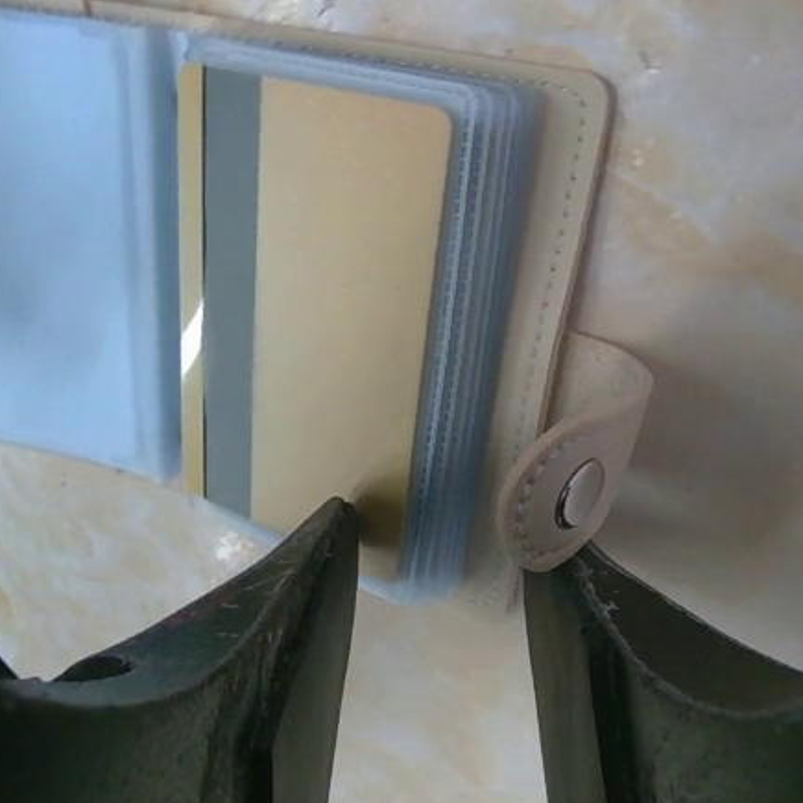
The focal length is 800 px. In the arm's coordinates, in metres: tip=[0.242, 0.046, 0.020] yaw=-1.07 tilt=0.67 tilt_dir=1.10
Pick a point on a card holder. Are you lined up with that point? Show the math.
Card holder: at (467, 449)
Going straight down, the gripper lands at: (439, 514)
Gap right in the image ≈ 0.006 m
Gap up in the image ≈ 0.014 m
Image right, in the arm's axes = (cos(yaw), sin(yaw)) = (cos(-1.07), sin(-1.07)) = (0.480, -0.877)
Image up, in the arm's axes = (-sin(yaw), cos(yaw)) = (0.877, 0.480)
Move = gap right × image right + gap up × image up = 0.006 × (0.480, -0.877) + 0.014 × (0.877, 0.480) = (0.015, 0.001) m
New position = tip + move = (0.242, 0.046) + (0.015, 0.001) = (0.257, 0.047) m
Length of the move = √(0.015² + 0.001²) = 0.015 m
Lined up (within 0.02 m)? 0.015 < 0.02, so yes
